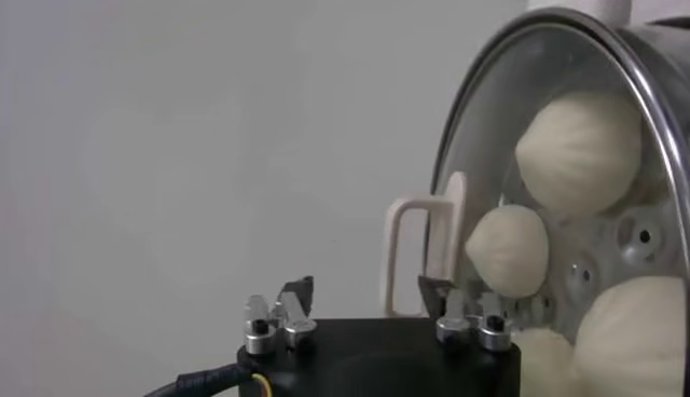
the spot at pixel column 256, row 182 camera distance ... 0.55 metres.
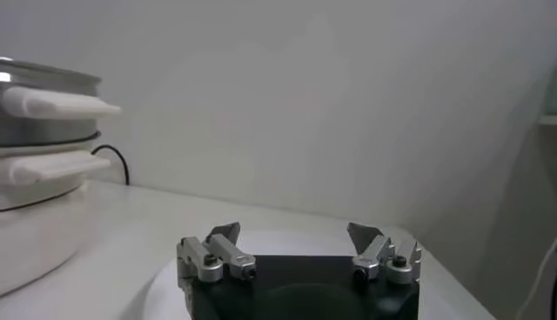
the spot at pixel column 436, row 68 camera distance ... 0.58 metres.
